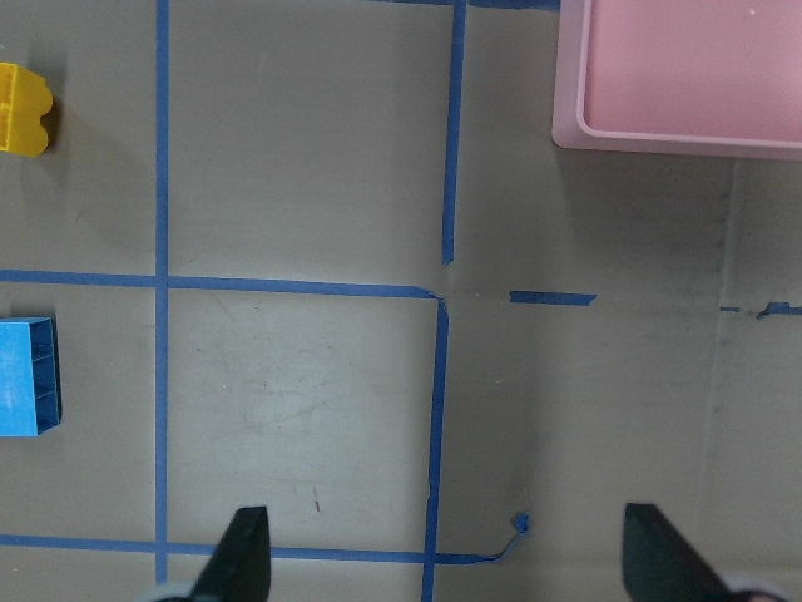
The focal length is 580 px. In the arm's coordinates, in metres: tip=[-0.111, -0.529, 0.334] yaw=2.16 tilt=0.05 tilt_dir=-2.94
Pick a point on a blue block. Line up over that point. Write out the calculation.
Blue block: at (29, 381)
Where the gripper would land: (414, 343)
Gap right in the picture ~ -0.313 m
Gap up in the picture ~ -0.022 m
Picture right, in the arm's axes = (cos(yaw), sin(yaw)) = (cos(2.16), sin(2.16)) = (-0.556, 0.831)
Picture up, in the arm's axes = (-sin(yaw), cos(yaw)) = (-0.831, -0.556)
Move = gap right * picture right + gap up * picture up = -0.313 * (-0.556, 0.831) + (-0.022) * (-0.831, -0.556) = (0.192, -0.248) m
Target = tip + move = (-0.111, -0.529) + (0.192, -0.248) = (0.081, -0.777) m
Distance to move = sqrt(0.192**2 + (-0.248)**2) = 0.314 m
Lined up already (within 0.02 m)? 0.314 >= 0.02, so no
